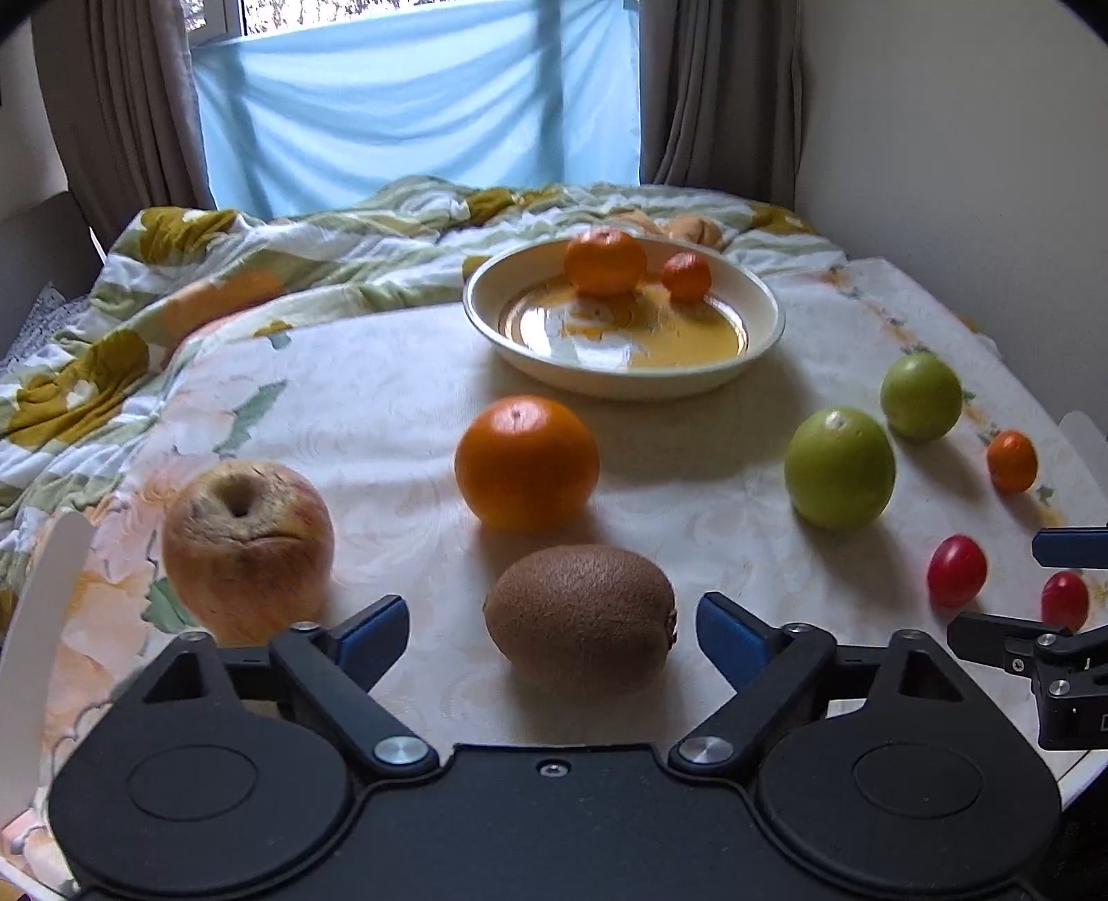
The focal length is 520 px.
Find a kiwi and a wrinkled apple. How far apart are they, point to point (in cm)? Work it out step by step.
Kiwi: pixel (580, 619), depth ≈ 14.8 cm
Wrinkled apple: pixel (248, 531), depth ≈ 14.9 cm
Gap across the image ≈ 11.1 cm
Depth gap = 14.9 − 14.8 = 0.1 cm
Total distance = √(gap across the image² + depth gap²) = √(11.1² + 0.1²) = 11.1 cm
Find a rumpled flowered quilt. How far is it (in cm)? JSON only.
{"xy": [208, 278], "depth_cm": 70.1}
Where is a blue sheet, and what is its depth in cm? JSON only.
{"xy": [416, 105], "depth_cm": 112.0}
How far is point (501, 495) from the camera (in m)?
0.189
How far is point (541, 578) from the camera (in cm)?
15.8
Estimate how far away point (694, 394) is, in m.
0.259
